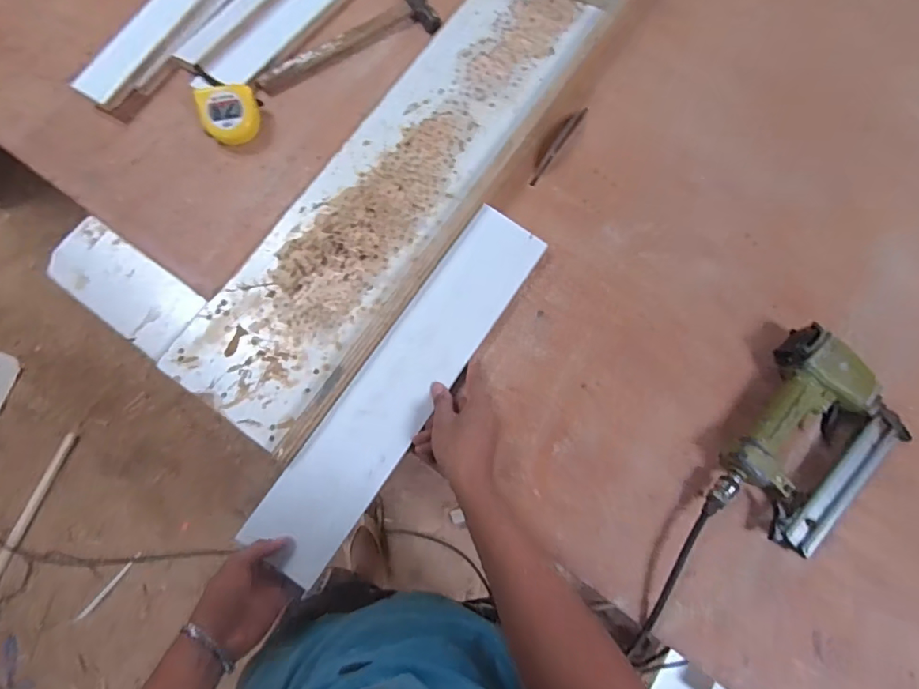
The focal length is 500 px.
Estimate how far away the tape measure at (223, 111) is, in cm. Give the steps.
Endpoints: (198, 115), (261, 115)
Real size ≈ 8.9 cm
Size in the image = 261 - 198 = 63 px
Distance = focal length · real size / size in the image = 500 · 8.9 / 63 = 70.6 cm
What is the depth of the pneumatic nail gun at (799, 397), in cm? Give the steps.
Endpoints: (850, 348), (717, 505)
Real size ≈ 23.9 cm
Size in the image = √((850 - 717)² + (505 - 348)²) = 206 px
Distance = focal length · real size / size in the image = 500 · 23.9 / 206 = 58.0 cm
